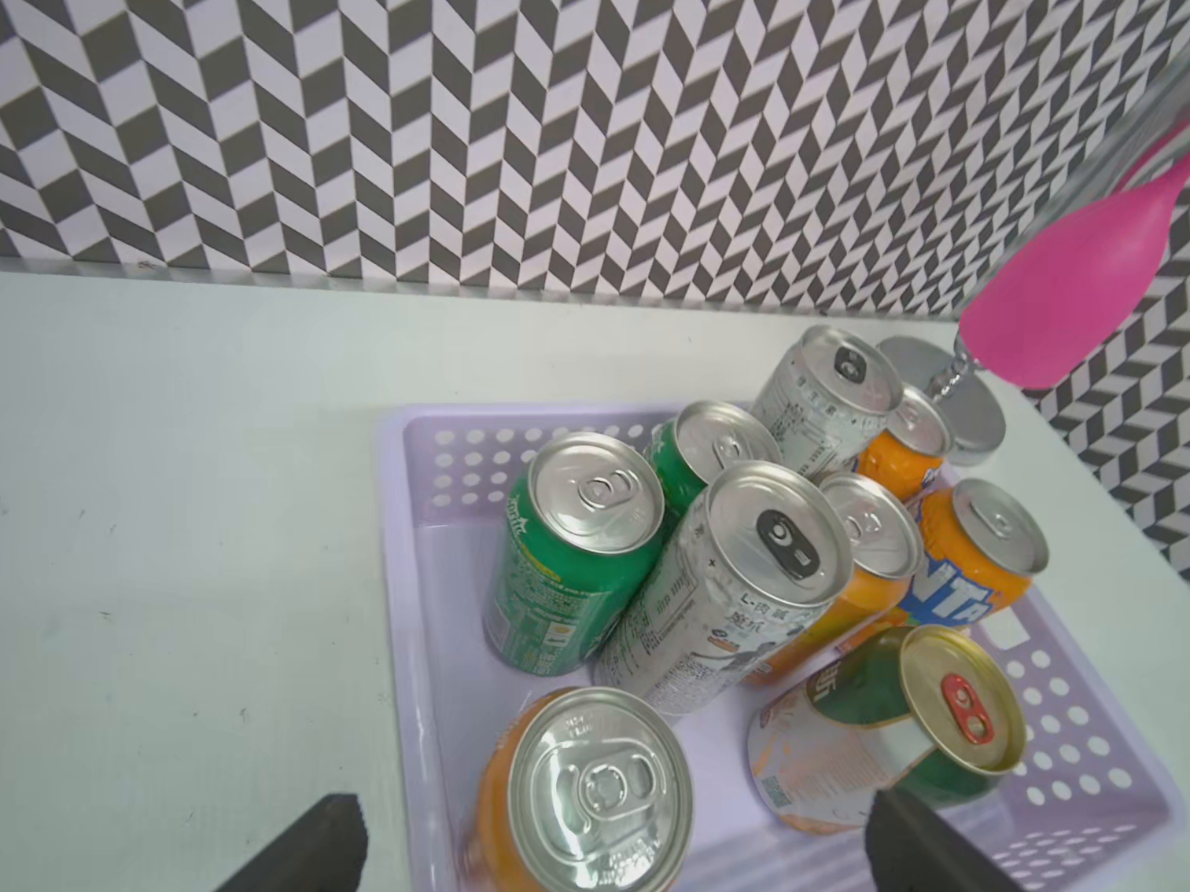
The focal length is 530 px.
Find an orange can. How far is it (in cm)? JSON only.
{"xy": [583, 794], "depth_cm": 15.1}
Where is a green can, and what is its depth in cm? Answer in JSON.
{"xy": [579, 555], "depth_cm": 19.5}
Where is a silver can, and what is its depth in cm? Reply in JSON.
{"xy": [752, 571], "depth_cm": 17.7}
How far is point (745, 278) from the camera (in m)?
0.546
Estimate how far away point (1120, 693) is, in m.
0.407
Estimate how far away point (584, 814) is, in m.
0.149
